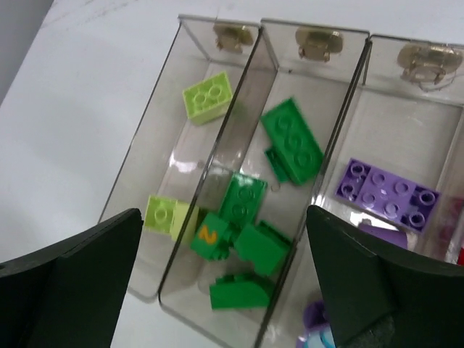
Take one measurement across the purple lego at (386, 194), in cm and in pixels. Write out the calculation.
Physical size ~ 3.1 cm
Edges: (378, 214), (395, 175)
Apparent size = sqrt((395 - 378)**2 + (214 - 175)**2) = 43 px
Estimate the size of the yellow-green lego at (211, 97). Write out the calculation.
Physical size ~ 4.7 cm
Edges: (186, 109), (231, 89)
Apparent size = sqrt((231 - 186)**2 + (109 - 89)**2) = 49 px
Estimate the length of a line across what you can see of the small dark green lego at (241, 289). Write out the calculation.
Physical size ~ 2.4 cm
Edges: (241, 274), (242, 308)
Apparent size = sqrt((242 - 241)**2 + (308 - 274)**2) = 34 px
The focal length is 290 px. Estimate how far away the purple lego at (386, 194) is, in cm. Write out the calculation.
Depth = focal length * physical size / apparent size = 290 * 3.1 / 43 = 20.9 cm
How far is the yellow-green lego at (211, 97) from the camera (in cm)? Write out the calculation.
Depth = focal length * physical size / apparent size = 290 * 4.7 / 49 = 27.8 cm
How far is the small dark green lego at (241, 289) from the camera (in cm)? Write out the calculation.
Depth = focal length * physical size / apparent size = 290 * 2.4 / 34 = 20.5 cm
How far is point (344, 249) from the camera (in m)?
0.098
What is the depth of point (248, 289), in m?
0.212
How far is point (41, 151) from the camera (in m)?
0.371
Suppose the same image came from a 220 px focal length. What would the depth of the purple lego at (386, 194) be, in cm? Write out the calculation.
Depth = focal length * physical size / apparent size = 220 * 3.1 / 43 = 15.9 cm
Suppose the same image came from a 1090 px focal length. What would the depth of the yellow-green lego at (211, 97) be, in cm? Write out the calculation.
Depth = focal length * physical size / apparent size = 1090 * 4.7 / 49 = 104.6 cm
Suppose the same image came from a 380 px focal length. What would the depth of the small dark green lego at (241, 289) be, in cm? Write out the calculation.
Depth = focal length * physical size / apparent size = 380 * 2.4 / 34 = 26.8 cm
